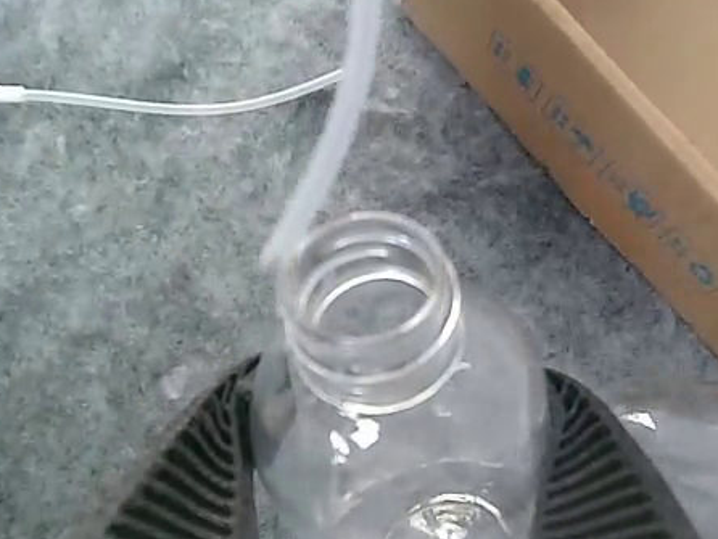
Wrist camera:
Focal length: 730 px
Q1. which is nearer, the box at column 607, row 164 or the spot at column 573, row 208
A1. the box at column 607, row 164

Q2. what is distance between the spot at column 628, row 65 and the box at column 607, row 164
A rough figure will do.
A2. around 6 cm

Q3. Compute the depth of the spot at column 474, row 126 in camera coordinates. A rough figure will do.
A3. around 22 cm

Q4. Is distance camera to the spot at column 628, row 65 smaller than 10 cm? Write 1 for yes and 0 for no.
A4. 0

